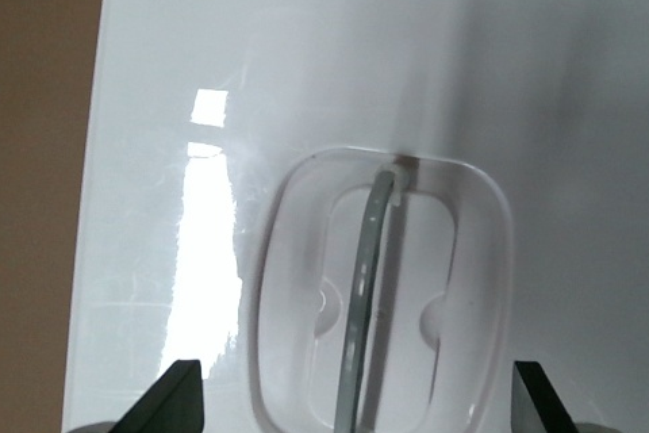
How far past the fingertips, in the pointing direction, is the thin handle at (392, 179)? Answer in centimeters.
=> Something like 3.5 centimeters.
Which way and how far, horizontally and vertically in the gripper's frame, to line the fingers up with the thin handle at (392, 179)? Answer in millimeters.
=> Move 10 millimeters right and 58 millimeters up.
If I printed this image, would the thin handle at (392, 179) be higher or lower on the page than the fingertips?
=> The thin handle at (392, 179) is higher in the image.
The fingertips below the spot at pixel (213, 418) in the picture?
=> No.
